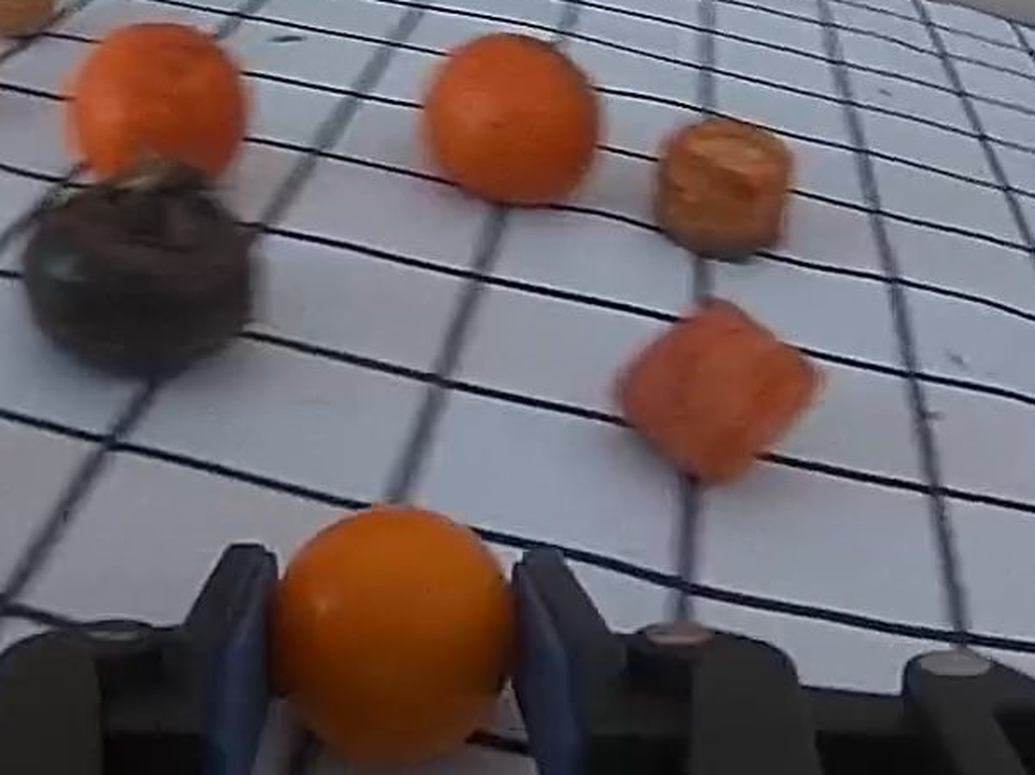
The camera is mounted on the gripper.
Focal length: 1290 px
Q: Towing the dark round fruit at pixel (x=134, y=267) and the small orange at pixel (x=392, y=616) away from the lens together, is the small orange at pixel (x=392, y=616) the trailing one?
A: Yes
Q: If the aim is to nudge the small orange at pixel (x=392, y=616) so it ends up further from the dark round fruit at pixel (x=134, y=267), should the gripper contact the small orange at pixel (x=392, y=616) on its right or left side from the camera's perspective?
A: Left
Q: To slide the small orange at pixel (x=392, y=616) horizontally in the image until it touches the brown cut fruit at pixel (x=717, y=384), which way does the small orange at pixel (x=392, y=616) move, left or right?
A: Right
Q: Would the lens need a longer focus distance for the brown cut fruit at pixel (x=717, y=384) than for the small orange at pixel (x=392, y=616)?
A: Yes
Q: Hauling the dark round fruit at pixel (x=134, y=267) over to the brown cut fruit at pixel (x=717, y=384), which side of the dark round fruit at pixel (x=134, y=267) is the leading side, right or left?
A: Right
